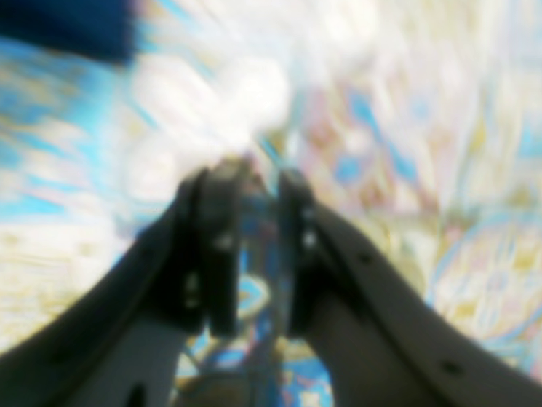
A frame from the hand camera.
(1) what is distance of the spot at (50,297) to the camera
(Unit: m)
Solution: 0.195 metres
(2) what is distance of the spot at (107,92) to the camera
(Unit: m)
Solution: 0.177 metres
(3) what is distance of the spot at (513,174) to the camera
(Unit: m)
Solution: 0.231 metres
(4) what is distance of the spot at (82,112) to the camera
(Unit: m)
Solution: 0.177 metres
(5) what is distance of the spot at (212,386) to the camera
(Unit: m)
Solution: 0.229 metres
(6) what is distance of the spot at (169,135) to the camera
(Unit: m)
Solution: 0.188 metres
